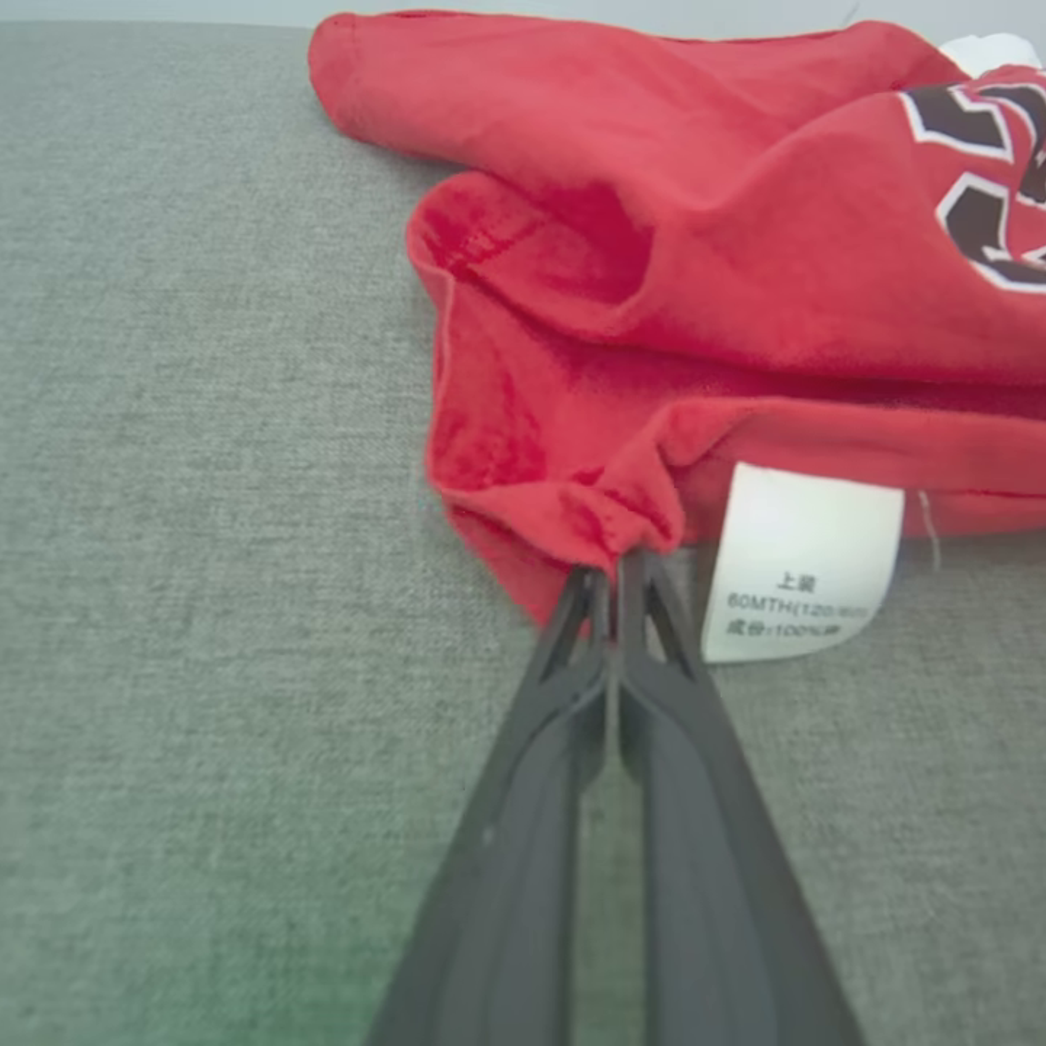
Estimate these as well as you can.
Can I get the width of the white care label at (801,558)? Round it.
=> 3 cm.
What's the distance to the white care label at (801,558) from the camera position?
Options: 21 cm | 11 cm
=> 11 cm
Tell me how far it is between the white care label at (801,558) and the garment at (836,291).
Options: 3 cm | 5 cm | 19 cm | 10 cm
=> 5 cm
